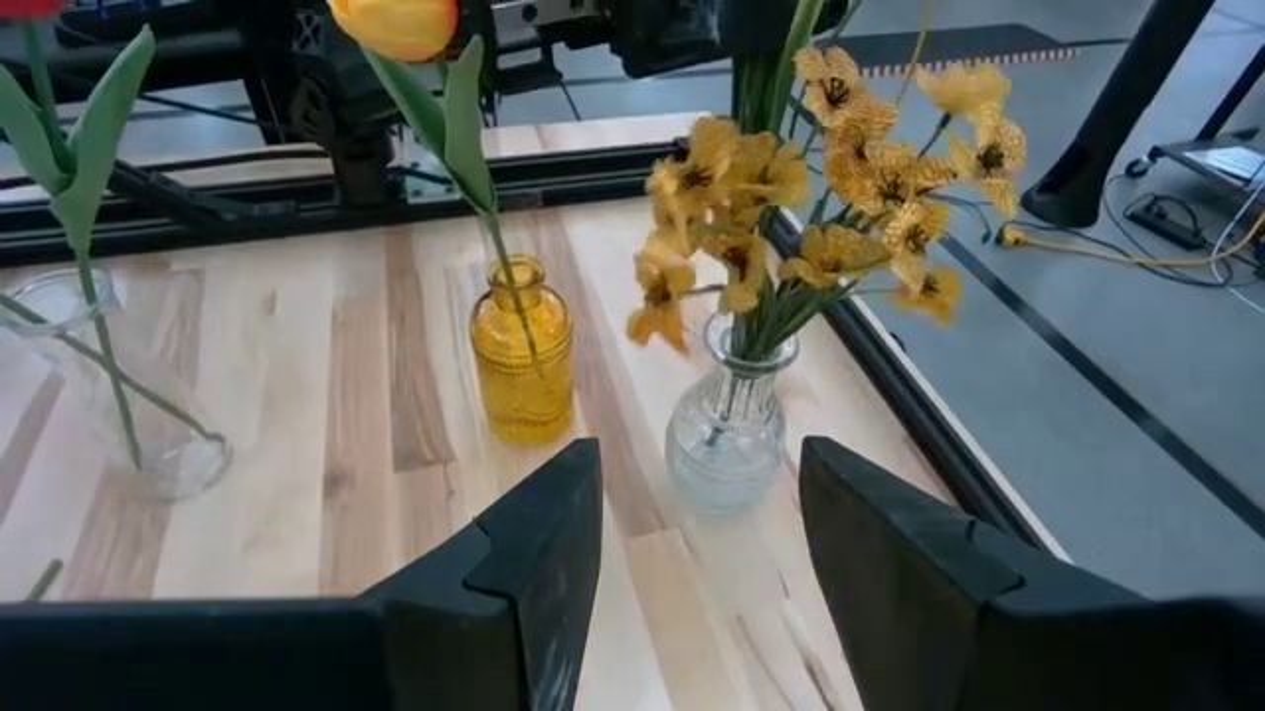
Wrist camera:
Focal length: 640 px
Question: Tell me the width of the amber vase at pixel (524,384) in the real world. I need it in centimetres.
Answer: 6.0

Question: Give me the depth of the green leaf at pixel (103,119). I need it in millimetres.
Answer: 263

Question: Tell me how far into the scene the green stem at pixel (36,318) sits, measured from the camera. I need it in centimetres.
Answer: 31.1

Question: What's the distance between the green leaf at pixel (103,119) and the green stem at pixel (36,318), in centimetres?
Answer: 11.9

